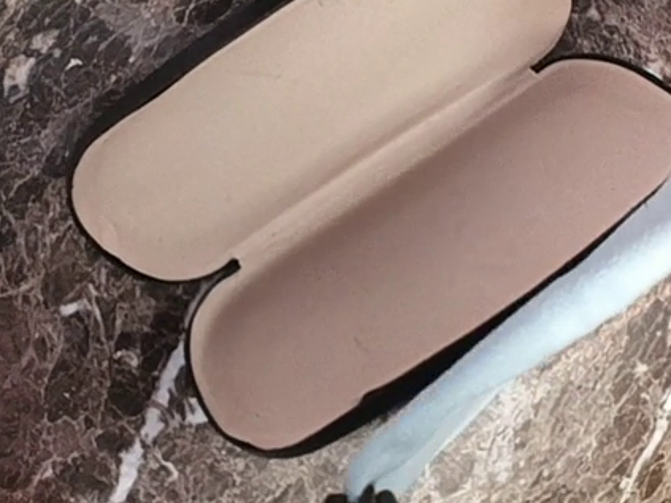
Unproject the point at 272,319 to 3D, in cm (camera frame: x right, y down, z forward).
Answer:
(-1.7, 1.9, 14.8)

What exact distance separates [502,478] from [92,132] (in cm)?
16.5

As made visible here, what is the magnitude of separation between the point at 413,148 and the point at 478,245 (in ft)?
0.120

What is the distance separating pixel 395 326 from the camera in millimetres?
133

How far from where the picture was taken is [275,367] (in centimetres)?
13.8

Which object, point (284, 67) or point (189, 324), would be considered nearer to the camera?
point (284, 67)

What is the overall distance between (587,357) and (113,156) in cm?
15.9

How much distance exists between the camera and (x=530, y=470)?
0.566 ft

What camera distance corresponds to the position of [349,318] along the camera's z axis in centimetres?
14.1

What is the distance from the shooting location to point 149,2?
161 mm

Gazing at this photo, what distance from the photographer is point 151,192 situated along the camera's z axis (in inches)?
5.27

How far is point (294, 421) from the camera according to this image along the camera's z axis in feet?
0.403

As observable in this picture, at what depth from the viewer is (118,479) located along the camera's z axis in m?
0.167

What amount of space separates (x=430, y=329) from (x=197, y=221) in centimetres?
6.9

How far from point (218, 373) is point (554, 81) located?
132mm

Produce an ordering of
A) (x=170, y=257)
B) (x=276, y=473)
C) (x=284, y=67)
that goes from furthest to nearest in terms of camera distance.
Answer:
(x=276, y=473), (x=170, y=257), (x=284, y=67)

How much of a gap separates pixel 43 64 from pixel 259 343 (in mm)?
120

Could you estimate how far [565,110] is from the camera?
0.149 m

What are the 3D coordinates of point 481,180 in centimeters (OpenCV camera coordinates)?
(4.1, -2.0, 14.9)

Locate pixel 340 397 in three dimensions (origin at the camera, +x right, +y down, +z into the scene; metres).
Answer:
(0.001, 0.033, 0.122)

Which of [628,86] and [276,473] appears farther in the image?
[276,473]

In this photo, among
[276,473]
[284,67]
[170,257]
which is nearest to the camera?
[284,67]

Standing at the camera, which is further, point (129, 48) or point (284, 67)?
point (129, 48)
